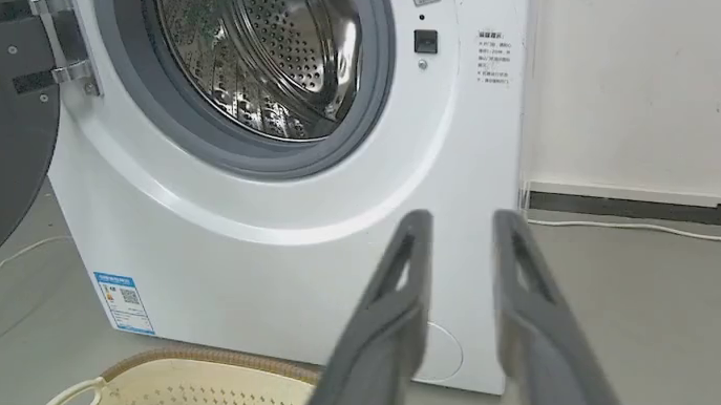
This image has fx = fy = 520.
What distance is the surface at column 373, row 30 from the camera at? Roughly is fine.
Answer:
About 19 in
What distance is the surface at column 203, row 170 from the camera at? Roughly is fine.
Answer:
About 26 in
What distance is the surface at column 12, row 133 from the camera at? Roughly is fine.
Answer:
About 24 in
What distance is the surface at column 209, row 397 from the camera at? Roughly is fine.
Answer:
About 25 in
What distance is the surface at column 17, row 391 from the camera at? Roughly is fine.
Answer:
About 32 in
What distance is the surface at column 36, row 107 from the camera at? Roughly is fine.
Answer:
About 24 in
